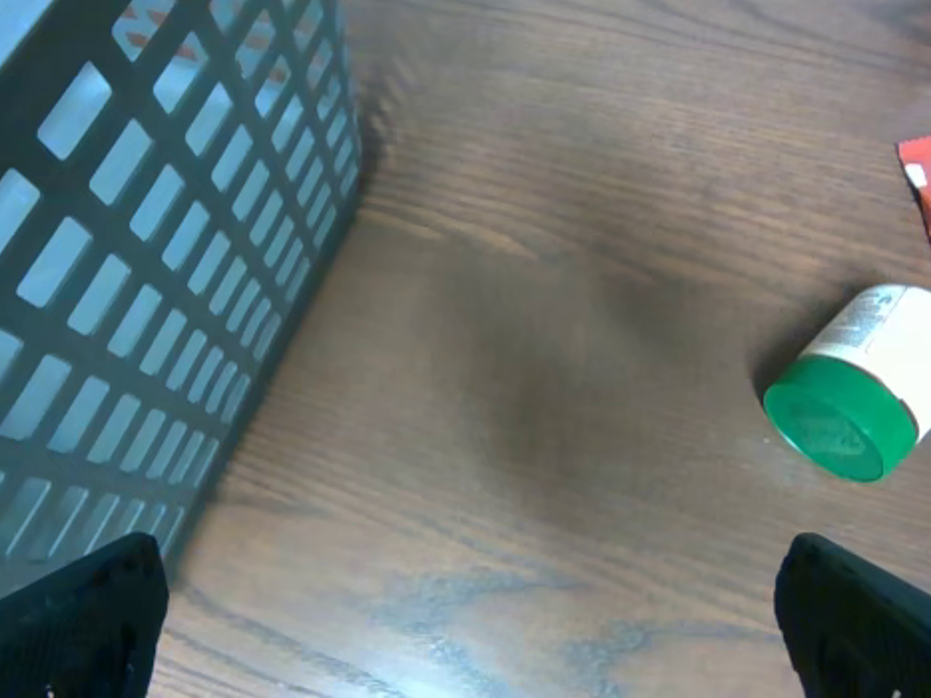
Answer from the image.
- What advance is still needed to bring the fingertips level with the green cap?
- The approach depth from the fingertips to the green cap is about 18.6 cm.
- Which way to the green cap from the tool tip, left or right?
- The lateral correction needed for the green cap is to the right.
